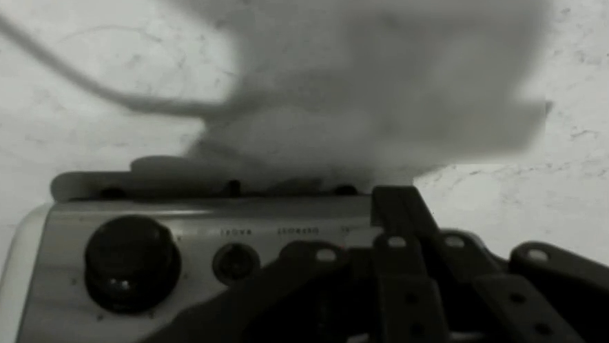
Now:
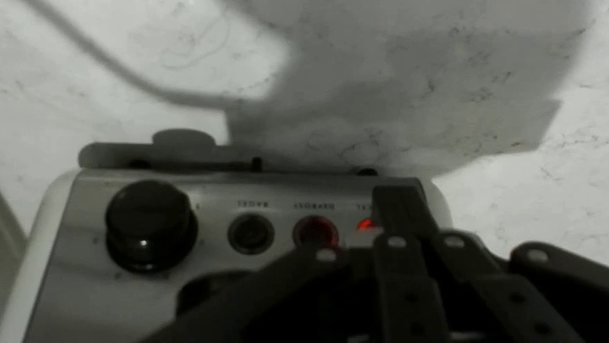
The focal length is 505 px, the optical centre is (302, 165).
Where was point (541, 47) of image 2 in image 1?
[492, 87]
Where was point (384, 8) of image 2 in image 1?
[339, 56]
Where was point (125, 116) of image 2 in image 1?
[85, 160]
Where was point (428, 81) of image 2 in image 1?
[386, 120]
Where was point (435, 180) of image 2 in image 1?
hidden
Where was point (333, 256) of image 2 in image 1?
on the gripper
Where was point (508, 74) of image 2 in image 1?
[462, 111]
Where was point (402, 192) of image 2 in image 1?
on the gripper
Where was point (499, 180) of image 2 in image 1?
[459, 205]
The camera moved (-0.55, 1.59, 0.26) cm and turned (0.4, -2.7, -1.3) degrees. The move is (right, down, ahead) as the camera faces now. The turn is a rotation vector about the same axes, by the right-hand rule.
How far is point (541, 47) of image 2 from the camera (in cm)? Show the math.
Match in image 1: (492, 87)
Lens distortion: small
Corrected for the turn = (492, 87) rotated by (-0.4, 2.7, 1.3) degrees = (521, 94)
Disparity in y = 94 - 47 = 47 px
Pixels from centre = 94 - 165 = -71 px
Depth = (focal length * move down - pixels from centre * move ahead) / disparity = (505 * 1.59 - (-71) * 0.26) / 47 = (802.95 - (-18.46)) / 47 = 821.41 / 47 = 17.5 cm
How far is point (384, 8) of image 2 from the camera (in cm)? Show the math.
Match in image 1: (339, 56)
Lens distortion: small
Corrected for the turn = (339, 56) rotated by (-0.4, 2.7, 1.3) degrees = (365, 60)
Disparity in y = 60 - 8 = 52 px
Pixels from centre = 60 - 165 = -105 px
Depth = (focal length * move down - pixels from centre * move ahead) / disparity = (505 * 1.59 - (-105) * 0.26) / 52 = (802.95 - (-27.3)) / 52 = 830.25 / 52 = 16.0 cm
